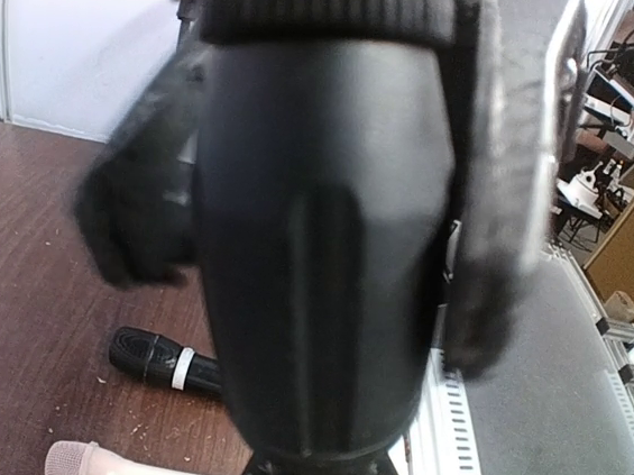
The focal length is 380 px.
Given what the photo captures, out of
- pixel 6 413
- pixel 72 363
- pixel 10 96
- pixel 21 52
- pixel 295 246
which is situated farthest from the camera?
pixel 10 96

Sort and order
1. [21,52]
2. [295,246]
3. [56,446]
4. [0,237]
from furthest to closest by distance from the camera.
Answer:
[21,52] > [0,237] > [56,446] > [295,246]

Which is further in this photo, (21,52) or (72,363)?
(21,52)

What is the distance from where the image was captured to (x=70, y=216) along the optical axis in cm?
41.5

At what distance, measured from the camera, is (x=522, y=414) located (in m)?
0.380

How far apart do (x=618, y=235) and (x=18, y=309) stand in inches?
125.17

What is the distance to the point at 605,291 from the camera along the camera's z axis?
222.7 centimetres

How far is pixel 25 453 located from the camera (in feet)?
0.675

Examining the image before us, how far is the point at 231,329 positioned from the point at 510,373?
1.615ft

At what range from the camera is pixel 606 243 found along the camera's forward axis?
90.62 inches

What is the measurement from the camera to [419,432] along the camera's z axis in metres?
0.336

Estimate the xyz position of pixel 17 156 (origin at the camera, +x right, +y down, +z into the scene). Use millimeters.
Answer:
(-479, -133, 466)

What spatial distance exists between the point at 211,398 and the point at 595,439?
0.499 m

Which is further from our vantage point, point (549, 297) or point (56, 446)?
point (549, 297)

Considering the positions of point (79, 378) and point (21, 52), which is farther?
point (21, 52)

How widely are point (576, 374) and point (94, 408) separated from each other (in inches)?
24.58

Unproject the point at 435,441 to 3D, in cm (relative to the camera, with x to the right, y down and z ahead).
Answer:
(12.1, 20.6, 33.1)

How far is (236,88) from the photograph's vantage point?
4.5 centimetres

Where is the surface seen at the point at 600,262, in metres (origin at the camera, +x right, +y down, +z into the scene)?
(2.163, 0.172, 2.322)

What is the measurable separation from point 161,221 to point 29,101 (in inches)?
30.86

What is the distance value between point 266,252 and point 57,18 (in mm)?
727

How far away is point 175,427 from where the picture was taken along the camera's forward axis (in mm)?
276

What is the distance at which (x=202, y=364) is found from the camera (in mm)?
294
